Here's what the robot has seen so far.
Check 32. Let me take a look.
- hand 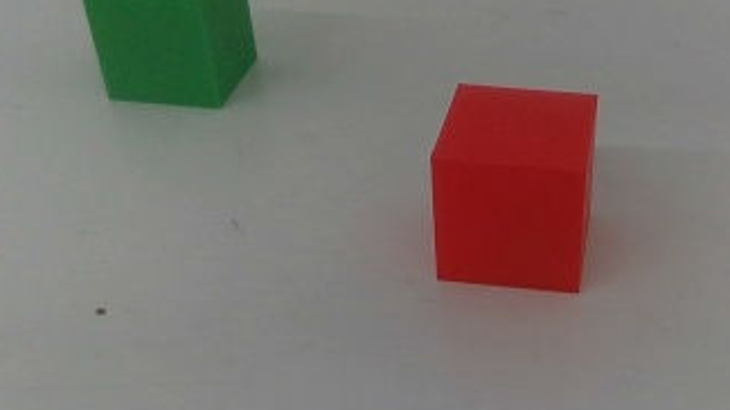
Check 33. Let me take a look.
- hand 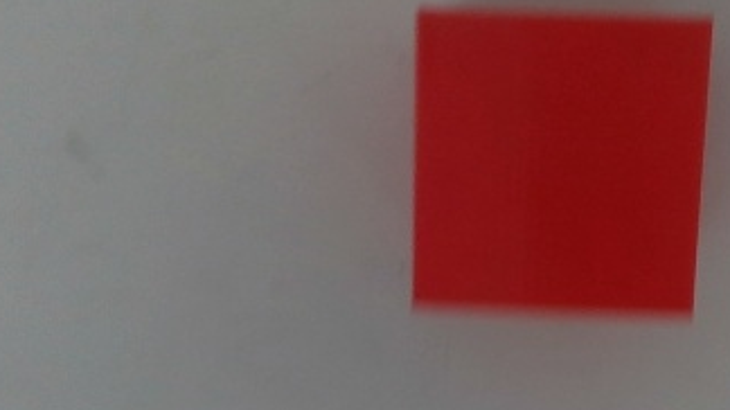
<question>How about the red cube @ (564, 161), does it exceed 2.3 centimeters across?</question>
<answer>Yes</answer>
